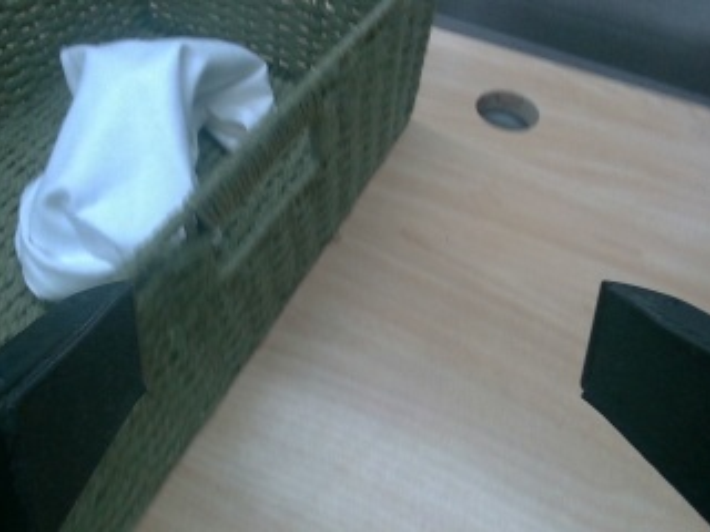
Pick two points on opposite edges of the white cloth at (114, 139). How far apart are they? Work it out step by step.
Real size ≈ 16.2 cm
Opposite edges: (16, 251), (204, 38)
Size in pixels = √((204 - 16)² + (251 - 38)²) = 284 px
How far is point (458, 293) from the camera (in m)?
0.28
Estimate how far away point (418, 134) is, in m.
0.36
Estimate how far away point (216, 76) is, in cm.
30.2
